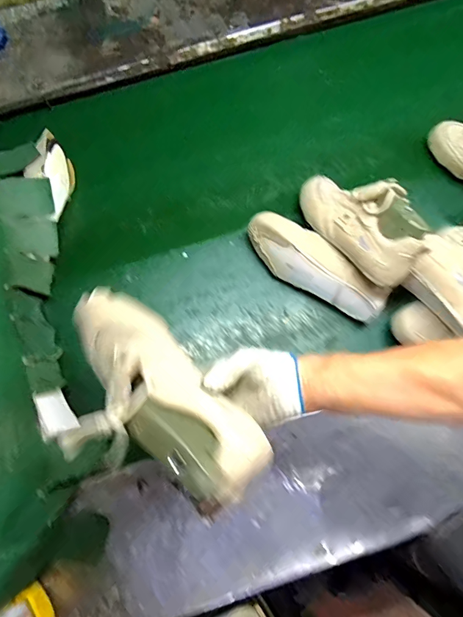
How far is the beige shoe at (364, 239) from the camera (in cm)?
69.8
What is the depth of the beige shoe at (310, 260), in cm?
73.1
